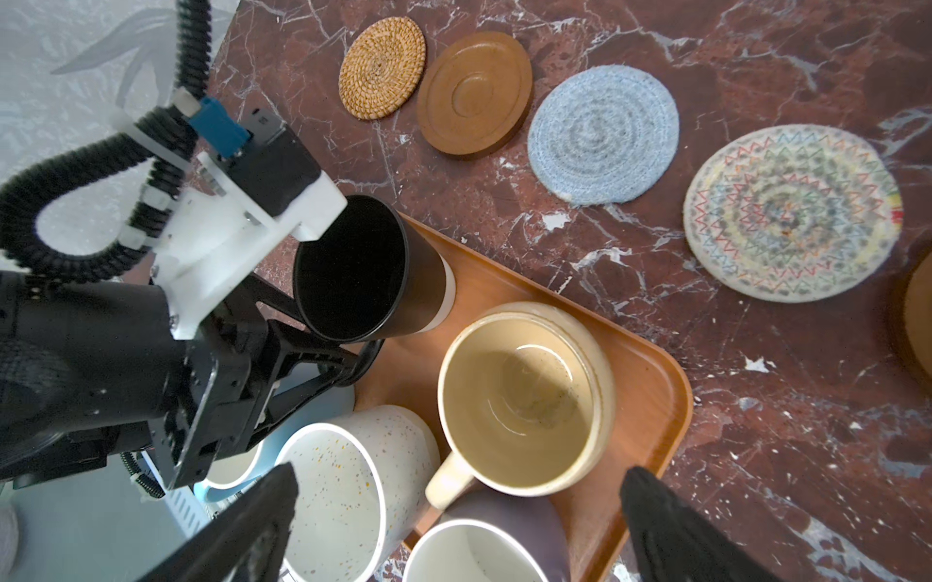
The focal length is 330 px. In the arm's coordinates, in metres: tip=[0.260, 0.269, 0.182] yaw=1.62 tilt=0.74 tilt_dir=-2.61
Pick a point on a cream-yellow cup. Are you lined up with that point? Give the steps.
Cream-yellow cup: at (524, 398)
Where the gripper would land if lowered straight down: (536, 403)
Gap right in the picture: about -0.009 m
Gap up in the picture: about 0.002 m
Picture right, in the arm's axes = (cos(yaw), sin(yaw)) = (cos(1.62), sin(1.62)) = (-0.049, 0.999)
Picture up, in the arm's axes = (-sin(yaw), cos(yaw)) = (-0.999, -0.049)
Move = gap right * picture right + gap up * picture up = -0.009 * (-0.049, 0.999) + 0.002 * (-0.999, -0.049) = (-0.002, -0.009) m
Target = tip + move = (0.260, 0.269) + (-0.002, -0.009) = (0.258, 0.260) m
Length of the move = sqrt((-0.002)^2 + (-0.009)^2) = 0.009 m
Lined up (within 0.02 m)? 0.009 < 0.02, so yes
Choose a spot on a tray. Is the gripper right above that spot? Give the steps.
Tray: at (651, 383)
Where the gripper would land if lowered straight down: (536, 403)
Gap right in the picture: about 0.077 m
Gap up in the picture: about 0.015 m
Picture right, in the arm's axes = (cos(yaw), sin(yaw)) = (cos(1.62), sin(1.62)) = (-0.049, 0.999)
Picture up, in the arm's axes = (-sin(yaw), cos(yaw)) = (-0.999, -0.049)
Move = gap right * picture right + gap up * picture up = 0.077 * (-0.049, 0.999) + 0.015 * (-0.999, -0.049) = (-0.019, 0.076) m
Target = tip + move = (0.260, 0.269) + (-0.019, 0.076) = (0.241, 0.345) m
Length of the move = sqrt((-0.019)^2 + 0.076^2) = 0.078 m
Lined up (within 0.02 m)? 0.078 >= 0.02, so no
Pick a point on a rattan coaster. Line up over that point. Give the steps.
Rattan coaster: at (382, 68)
Where the gripper would land if lowered straight down: (536, 403)
Gap right in the picture: about -0.144 m
Gap up in the picture: about 0.311 m
Picture right, in the arm's axes = (cos(yaw), sin(yaw)) = (cos(1.62), sin(1.62)) = (-0.049, 0.999)
Picture up, in the arm's axes = (-sin(yaw), cos(yaw)) = (-0.999, -0.049)
Move = gap right * picture right + gap up * picture up = -0.144 * (-0.049, 0.999) + 0.311 * (-0.999, -0.049) = (-0.304, -0.159) m
Target = tip + move = (0.260, 0.269) + (-0.304, -0.159) = (-0.044, 0.110) m
Length of the move = sqrt((-0.304)^2 + (-0.159)^2) = 0.343 m
Lined up before moving (within 0.02 m)? 0.343 >= 0.02, so no
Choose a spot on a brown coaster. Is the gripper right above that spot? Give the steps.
Brown coaster: at (474, 93)
Where the gripper would land if lowered straight down: (536, 403)
Gap right in the picture: about -0.044 m
Gap up in the picture: about 0.252 m
Picture right, in the arm's axes = (cos(yaw), sin(yaw)) = (cos(1.62), sin(1.62)) = (-0.049, 0.999)
Picture up, in the arm's axes = (-sin(yaw), cos(yaw)) = (-0.999, -0.049)
Move = gap right * picture right + gap up * picture up = -0.044 * (-0.049, 0.999) + 0.252 * (-0.999, -0.049) = (-0.250, -0.056) m
Target = tip + move = (0.260, 0.269) + (-0.250, -0.056) = (0.010, 0.213) m
Length of the move = sqrt((-0.250)^2 + (-0.056)^2) = 0.256 m
Lined up (within 0.02 m)? 0.256 >= 0.02, so no
